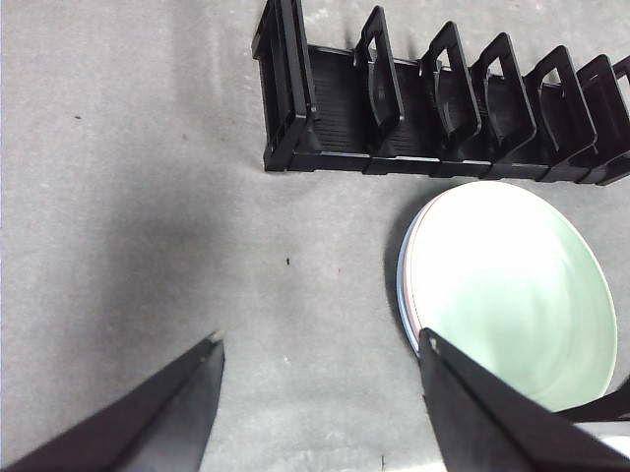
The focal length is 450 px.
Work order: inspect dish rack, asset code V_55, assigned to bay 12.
Operator: At what distance from the camera does the surface at <378, 163> appear?
Robot: 15.1 in
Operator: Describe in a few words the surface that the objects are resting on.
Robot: A grey, speckled flat surface
Operator: I need to know: is the green plate @ <511, 284> over 6.9 in from the camera?
Robot: yes
Operator: I need to know: is the surface at <371, 308> over 7 in from the camera?
Robot: yes
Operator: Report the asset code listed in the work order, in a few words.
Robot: Asset code V_55
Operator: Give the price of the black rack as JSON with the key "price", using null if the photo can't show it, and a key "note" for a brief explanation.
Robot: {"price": null, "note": "The price can't be told from the photo."}
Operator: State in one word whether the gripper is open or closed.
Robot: Open
